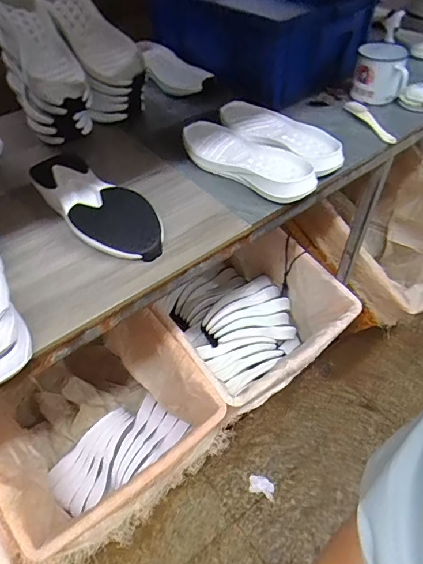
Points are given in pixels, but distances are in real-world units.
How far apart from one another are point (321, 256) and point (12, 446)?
0.987m

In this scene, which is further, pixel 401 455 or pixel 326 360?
pixel 326 360

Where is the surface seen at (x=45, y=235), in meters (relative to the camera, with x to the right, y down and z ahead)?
(-0.258, -0.072, 0.631)

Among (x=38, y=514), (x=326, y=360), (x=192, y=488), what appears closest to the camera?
(x=38, y=514)

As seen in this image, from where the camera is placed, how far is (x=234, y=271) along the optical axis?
1500 millimetres

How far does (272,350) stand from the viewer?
122.2cm

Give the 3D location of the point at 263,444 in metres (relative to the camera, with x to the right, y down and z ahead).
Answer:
(0.174, 0.542, 1.360)

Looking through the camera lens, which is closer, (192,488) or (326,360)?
(192,488)

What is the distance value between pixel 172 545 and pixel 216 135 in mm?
1118

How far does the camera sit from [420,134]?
864 millimetres

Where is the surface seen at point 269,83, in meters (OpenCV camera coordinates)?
(0.127, -0.430, 0.885)

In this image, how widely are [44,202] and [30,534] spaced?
0.606m

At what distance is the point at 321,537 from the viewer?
118.5cm

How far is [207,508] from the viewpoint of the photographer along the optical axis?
1232mm

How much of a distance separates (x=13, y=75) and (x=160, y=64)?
355mm

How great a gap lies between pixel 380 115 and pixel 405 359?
1004 mm

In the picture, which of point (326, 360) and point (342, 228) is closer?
point (342, 228)

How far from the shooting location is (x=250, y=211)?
0.666m

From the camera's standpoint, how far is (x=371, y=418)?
1.424m

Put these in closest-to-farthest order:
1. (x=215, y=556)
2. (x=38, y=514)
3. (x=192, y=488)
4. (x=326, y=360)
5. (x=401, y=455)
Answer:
(x=401, y=455) → (x=38, y=514) → (x=215, y=556) → (x=192, y=488) → (x=326, y=360)

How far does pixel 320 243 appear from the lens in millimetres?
1267

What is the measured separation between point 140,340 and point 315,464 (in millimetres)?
738

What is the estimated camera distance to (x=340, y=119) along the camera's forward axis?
33.82 inches
